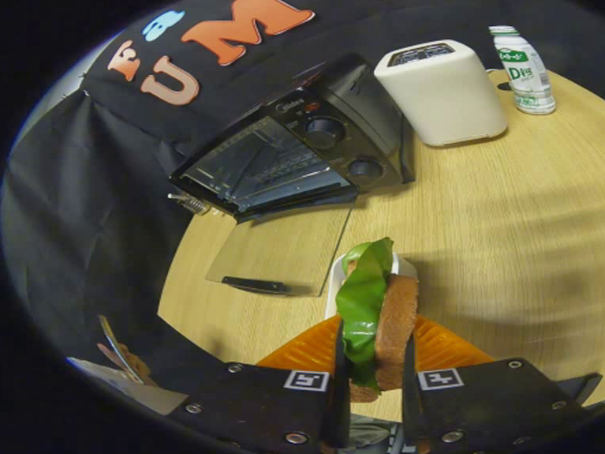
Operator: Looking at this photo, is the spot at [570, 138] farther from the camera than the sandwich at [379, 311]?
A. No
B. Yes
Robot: B
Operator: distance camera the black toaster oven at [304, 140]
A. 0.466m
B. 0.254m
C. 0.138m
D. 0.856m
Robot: B
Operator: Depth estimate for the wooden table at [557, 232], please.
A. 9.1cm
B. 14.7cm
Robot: B
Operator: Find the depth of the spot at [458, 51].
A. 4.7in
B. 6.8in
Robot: B
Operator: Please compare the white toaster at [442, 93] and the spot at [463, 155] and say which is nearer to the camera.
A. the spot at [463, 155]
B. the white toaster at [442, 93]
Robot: B
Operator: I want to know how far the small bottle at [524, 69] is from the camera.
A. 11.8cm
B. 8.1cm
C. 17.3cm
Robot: C
